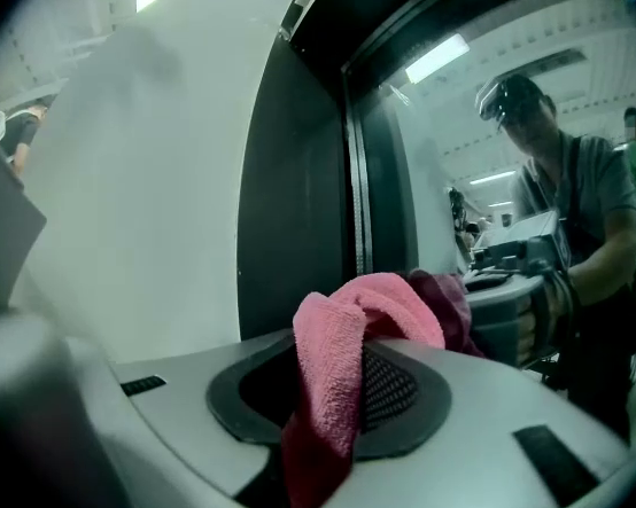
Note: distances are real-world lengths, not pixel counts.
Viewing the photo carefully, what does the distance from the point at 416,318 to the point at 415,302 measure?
0.01 meters

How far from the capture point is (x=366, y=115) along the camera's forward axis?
0.587ft

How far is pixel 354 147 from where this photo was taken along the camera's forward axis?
0.548 feet

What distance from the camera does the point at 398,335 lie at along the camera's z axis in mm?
93

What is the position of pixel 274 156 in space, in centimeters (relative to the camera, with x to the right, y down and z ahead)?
(-3.8, -8.2, 13.3)

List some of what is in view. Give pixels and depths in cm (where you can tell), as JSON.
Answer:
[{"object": "cloth", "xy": [353, 345], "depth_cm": 8.2}, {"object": "glass", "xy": [475, 185]}]

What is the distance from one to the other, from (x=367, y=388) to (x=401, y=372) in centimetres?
3.4

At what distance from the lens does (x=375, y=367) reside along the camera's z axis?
0.07 metres

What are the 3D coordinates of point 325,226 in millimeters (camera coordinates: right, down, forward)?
(6, -24, 151)

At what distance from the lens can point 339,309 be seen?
8.8cm

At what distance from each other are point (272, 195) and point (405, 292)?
0.394 feet

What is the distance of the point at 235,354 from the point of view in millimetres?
70

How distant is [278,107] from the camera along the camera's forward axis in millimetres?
135

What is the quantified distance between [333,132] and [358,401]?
23.1 cm

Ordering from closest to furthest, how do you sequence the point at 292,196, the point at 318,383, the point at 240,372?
the point at 240,372 < the point at 318,383 < the point at 292,196

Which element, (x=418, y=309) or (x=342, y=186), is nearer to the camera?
(x=418, y=309)

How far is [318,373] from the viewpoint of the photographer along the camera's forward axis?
0.08m

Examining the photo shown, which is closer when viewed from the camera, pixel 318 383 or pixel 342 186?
pixel 318 383
